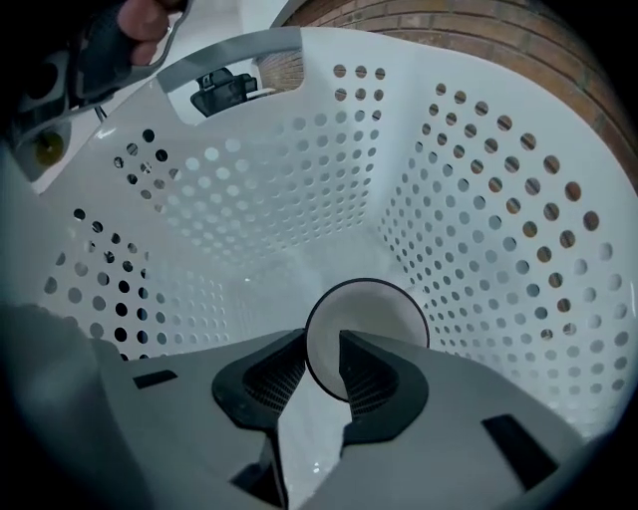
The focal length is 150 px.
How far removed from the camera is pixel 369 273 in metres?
0.19

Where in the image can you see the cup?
[366,324]

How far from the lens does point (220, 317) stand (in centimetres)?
15.4

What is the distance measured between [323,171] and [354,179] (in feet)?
0.11

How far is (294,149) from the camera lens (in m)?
0.09

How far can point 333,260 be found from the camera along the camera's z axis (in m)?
0.19

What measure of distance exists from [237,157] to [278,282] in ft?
0.46

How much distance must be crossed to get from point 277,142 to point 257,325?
189mm

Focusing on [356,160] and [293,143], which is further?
[356,160]

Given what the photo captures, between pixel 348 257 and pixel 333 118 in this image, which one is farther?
pixel 348 257

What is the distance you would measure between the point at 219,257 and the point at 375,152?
18.3cm

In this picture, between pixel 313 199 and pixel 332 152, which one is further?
pixel 313 199

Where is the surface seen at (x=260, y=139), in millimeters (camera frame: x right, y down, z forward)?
(-37, -75, 77)

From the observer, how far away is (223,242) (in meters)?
0.13

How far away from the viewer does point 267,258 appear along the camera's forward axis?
179 mm

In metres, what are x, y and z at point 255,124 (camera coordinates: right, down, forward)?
(-0.038, -0.080, 0.068)

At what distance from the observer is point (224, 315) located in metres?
0.16

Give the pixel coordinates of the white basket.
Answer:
(479,198)

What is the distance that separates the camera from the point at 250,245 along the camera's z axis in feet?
0.50
